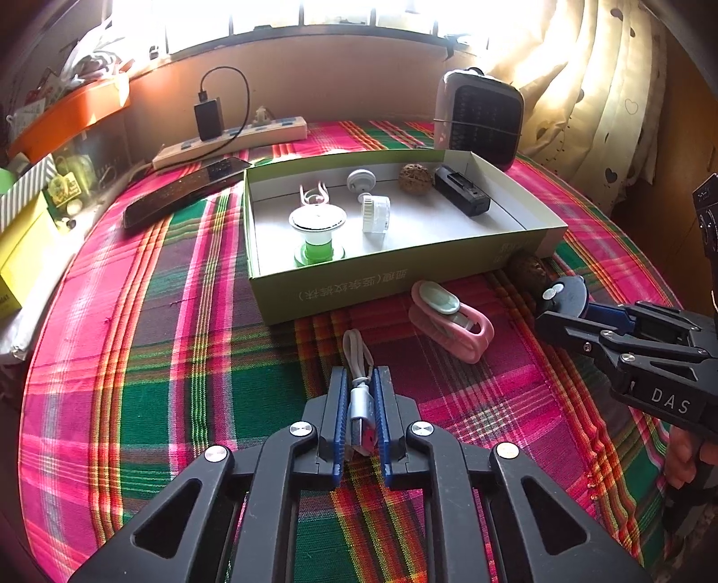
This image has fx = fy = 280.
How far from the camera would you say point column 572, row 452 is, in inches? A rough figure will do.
Around 4 inches.
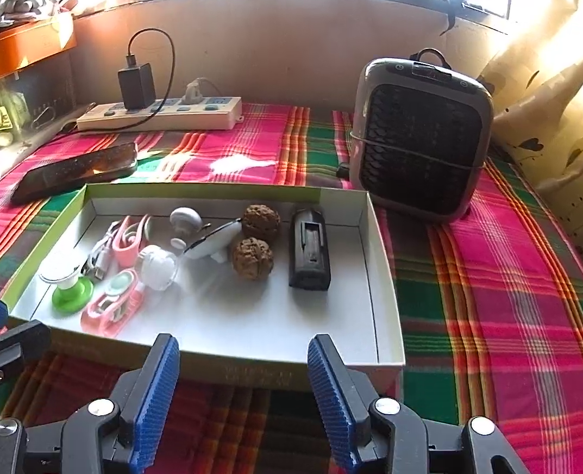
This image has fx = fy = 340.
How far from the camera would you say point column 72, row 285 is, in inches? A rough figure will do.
Around 7 inches.
